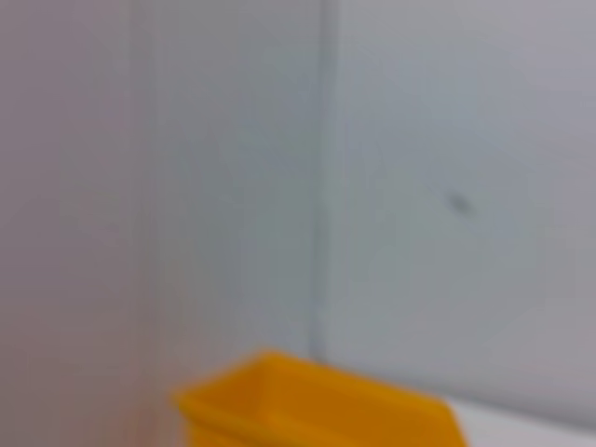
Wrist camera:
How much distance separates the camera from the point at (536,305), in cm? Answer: In this image, the depth of the point at (536,305) is roughly 77.2 cm.
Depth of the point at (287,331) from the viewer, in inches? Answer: The camera is separated from the point at (287,331) by 28.9 in.
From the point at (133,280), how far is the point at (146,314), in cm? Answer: In the real scene, the point at (133,280) and the point at (146,314) are separated by 3.6 cm, point to point.
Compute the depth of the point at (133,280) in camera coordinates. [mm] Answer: Along the camera's viewing axis, the point at (133,280) is 473 mm out.
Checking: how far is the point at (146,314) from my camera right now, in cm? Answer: Relative to the camera, the point at (146,314) sits at a depth of 49.0 cm.
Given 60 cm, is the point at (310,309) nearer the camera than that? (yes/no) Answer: no
